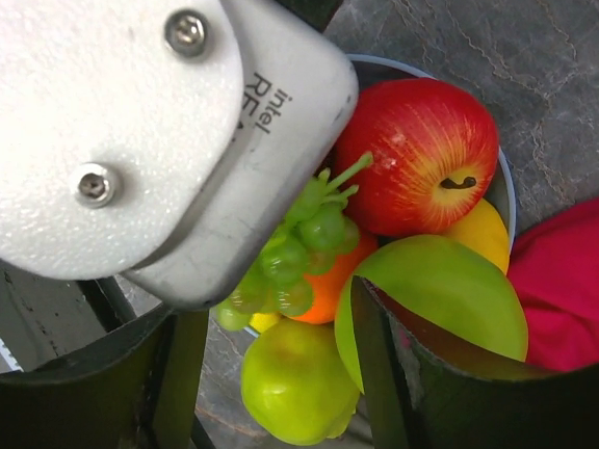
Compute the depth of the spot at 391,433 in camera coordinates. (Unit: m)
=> 0.097
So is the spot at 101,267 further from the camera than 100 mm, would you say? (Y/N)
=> N
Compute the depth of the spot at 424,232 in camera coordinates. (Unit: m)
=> 0.194
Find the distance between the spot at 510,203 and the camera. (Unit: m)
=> 0.226
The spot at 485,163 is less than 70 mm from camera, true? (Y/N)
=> N
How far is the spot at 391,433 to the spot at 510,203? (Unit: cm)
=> 17.1
